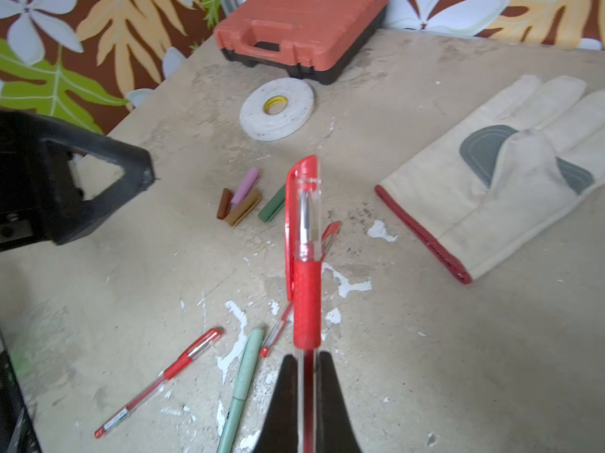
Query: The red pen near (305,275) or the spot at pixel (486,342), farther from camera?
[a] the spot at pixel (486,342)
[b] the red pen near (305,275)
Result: a
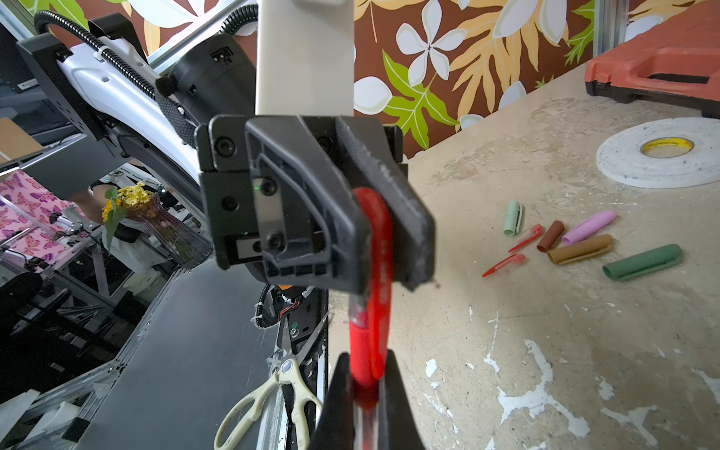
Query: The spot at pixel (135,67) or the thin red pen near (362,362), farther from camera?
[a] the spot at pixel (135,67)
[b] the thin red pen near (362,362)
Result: a
